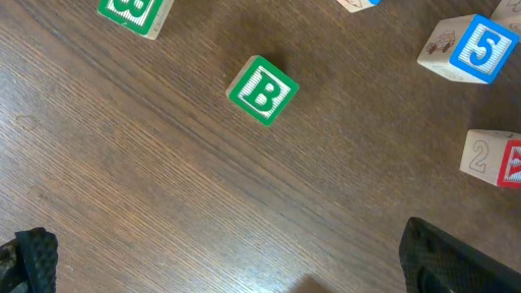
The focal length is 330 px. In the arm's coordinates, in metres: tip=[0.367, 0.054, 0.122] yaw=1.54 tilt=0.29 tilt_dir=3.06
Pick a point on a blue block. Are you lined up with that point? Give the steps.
Blue block: at (487, 43)
Where the gripper would land: (214, 145)
Offset right in the image ≈ 0.153 m
Offset up in the image ≈ 0.067 m
Image right, in the arm's axes = (cos(yaw), sin(yaw)) = (cos(1.54), sin(1.54)) = (0.031, 1.000)
Image up, in the arm's axes = (-sin(yaw), cos(yaw)) = (-1.000, 0.031)
Move = offset right × image right + offset up × image up = 0.153 × (0.031, 1.000) + 0.067 × (-1.000, 0.031) = (-0.062, 0.155) m
Target = tip + move = (0.367, 0.054) + (-0.062, 0.155) = (0.305, 0.209) m
Distance to move = √((-0.062)² + 0.155²) = 0.167 m
Lined up (within 0.02 m)? 0.167 ≥ 0.02, so no
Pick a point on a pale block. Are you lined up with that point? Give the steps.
Pale block: at (504, 154)
Where the gripper would land: (214, 145)
Offset right in the image ≈ 0.175 m
Offset up in the image ≈ 0.002 m
Image right, in the arm's axes = (cos(yaw), sin(yaw)) = (cos(1.54), sin(1.54)) = (0.031, 1.000)
Image up, in the arm's axes = (-sin(yaw), cos(yaw)) = (-1.000, 0.031)
Move = offset right × image right + offset up × image up = 0.175 × (0.031, 1.000) + 0.002 × (-1.000, 0.031) = (0.003, 0.175) m
Target = tip + move = (0.367, 0.054) + (0.003, 0.175) = (0.370, 0.229) m
Distance to move = √(0.003² + 0.175²) = 0.175 m
Lined up (within 0.02 m)? 0.175 ≥ 0.02, so no
